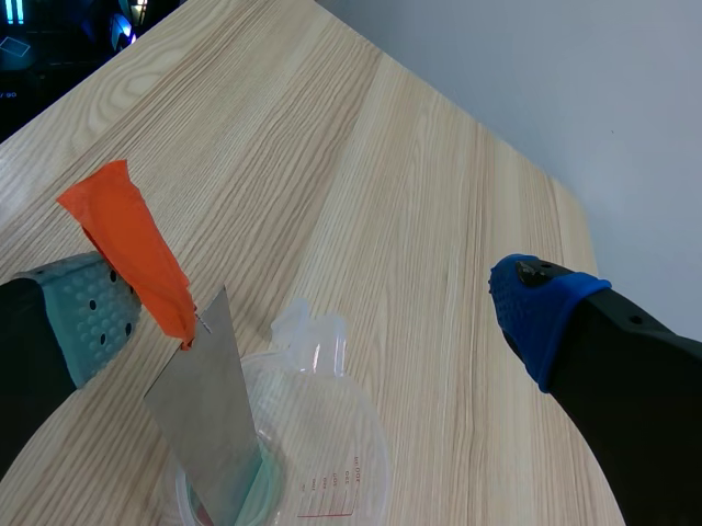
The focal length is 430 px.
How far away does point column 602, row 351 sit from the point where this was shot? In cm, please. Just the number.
7.6
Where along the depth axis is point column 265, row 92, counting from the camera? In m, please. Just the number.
0.415
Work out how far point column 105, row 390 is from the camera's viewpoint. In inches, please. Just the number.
8.8
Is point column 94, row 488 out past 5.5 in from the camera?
Yes
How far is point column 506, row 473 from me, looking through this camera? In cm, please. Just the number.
33.4
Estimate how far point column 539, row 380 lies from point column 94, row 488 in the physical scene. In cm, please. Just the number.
21.5
